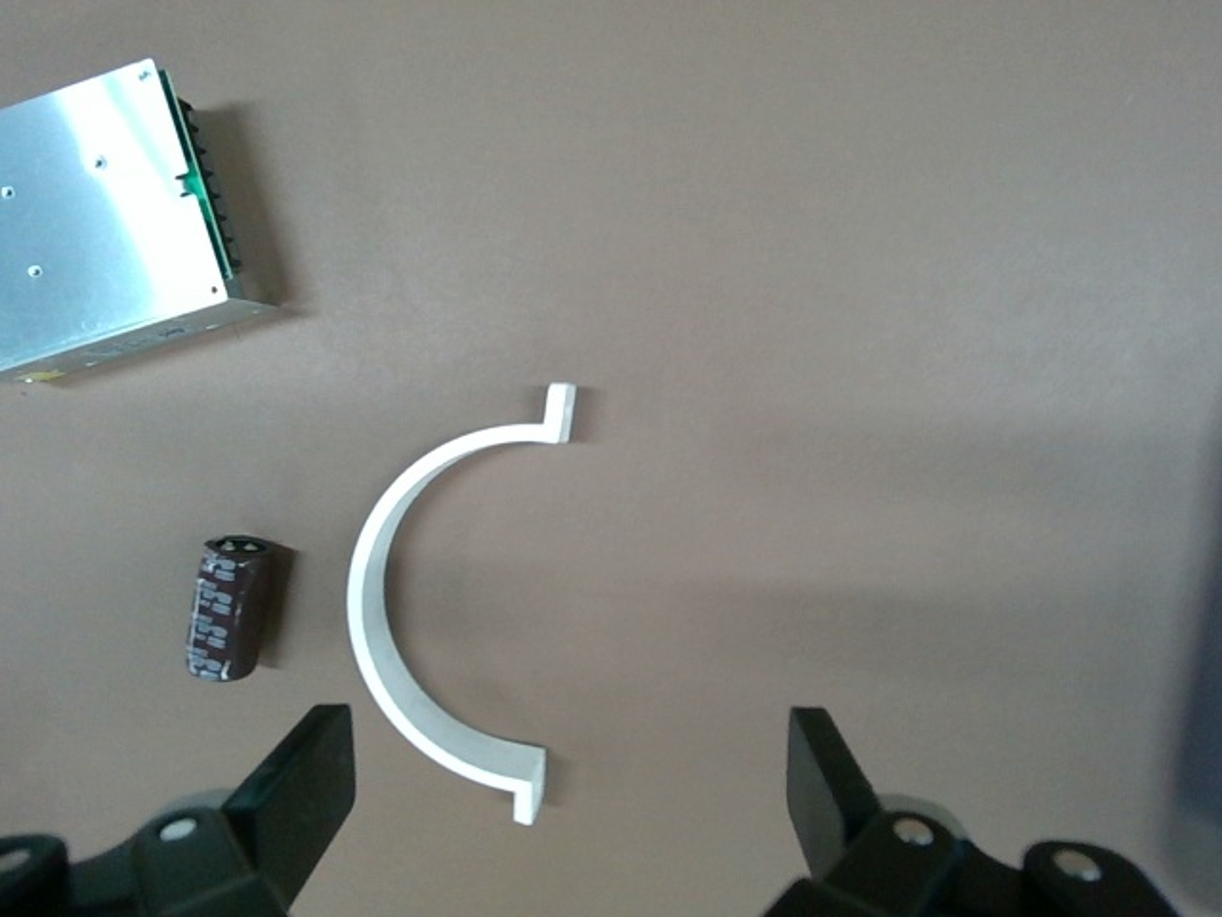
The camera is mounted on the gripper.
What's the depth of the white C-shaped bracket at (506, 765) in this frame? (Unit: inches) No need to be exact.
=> 13 in, roughly.
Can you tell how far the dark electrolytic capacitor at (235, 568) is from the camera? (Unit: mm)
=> Depth: 328 mm.
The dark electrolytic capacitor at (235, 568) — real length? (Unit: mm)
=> Looks like 66 mm.
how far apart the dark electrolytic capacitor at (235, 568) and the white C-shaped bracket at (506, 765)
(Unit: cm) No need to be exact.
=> They're about 15 cm apart.
